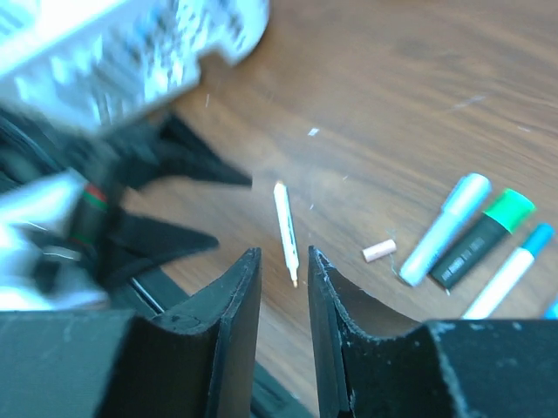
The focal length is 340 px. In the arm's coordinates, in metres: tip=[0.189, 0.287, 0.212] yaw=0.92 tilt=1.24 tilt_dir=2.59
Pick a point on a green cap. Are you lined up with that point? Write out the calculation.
Green cap: pixel (512, 208)
Where the gripper would land if it went straight down: (339, 300)
Offset right in the image ≈ 0.156 m
Offset up in the image ≈ 0.072 m
Image right, in the arm's axes = (cos(yaw), sin(yaw)) = (cos(0.92), sin(0.92)) = (0.606, 0.796)
Image up, in the arm's axes = (-sin(yaw), cos(yaw)) = (-0.796, 0.606)
Move = offset right * image right + offset up * image up = 0.156 * (0.606, 0.796) + 0.072 * (-0.796, 0.606) = (0.037, 0.168) m
New position = tip + move = (0.189, 0.287) + (0.037, 0.168) = (0.226, 0.455) m
Length of the move = sqrt(0.037^2 + 0.168^2) = 0.172 m
Lined up (within 0.02 m)? 0.172 >= 0.02, so no
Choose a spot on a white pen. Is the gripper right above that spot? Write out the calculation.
White pen: pixel (280, 192)
Where the gripper would land if it went straight down: (339, 300)
Offset right in the image ≈ -0.058 m
Offset up in the image ≈ 0.118 m
Image right, in the arm's axes = (cos(yaw), sin(yaw)) = (cos(0.92), sin(0.92)) = (0.606, 0.796)
Image up, in the arm's axes = (-sin(yaw), cos(yaw)) = (-0.796, 0.606)
Move = offset right * image right + offset up * image up = -0.058 * (0.606, 0.796) + 0.118 * (-0.796, 0.606) = (-0.129, 0.025) m
New position = tip + move = (0.189, 0.287) + (-0.129, 0.025) = (0.060, 0.312) m
Length of the move = sqrt((-0.129)^2 + 0.025^2) = 0.131 m
Lined up (within 0.02 m)? 0.131 >= 0.02, so no
